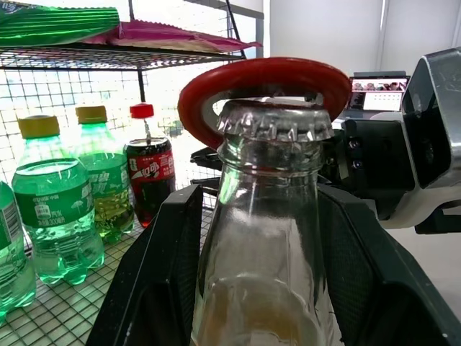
Q: For a two-finger grasp, how wide is the cap near (x=36, y=126)? Give it in millimeters.
A: 18
Q: depth of the cap near (x=36, y=126)
Give it in millimeters.
A: 240
